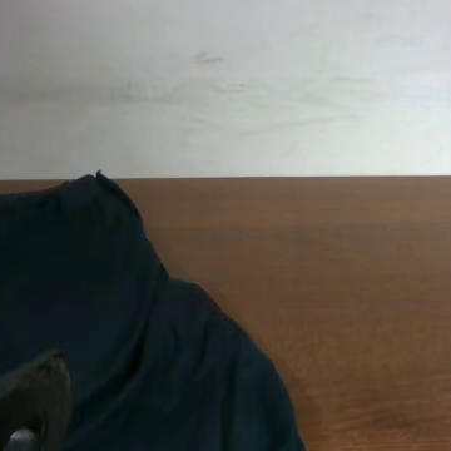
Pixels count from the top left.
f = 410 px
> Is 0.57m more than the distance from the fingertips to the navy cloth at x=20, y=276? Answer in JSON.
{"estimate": true}
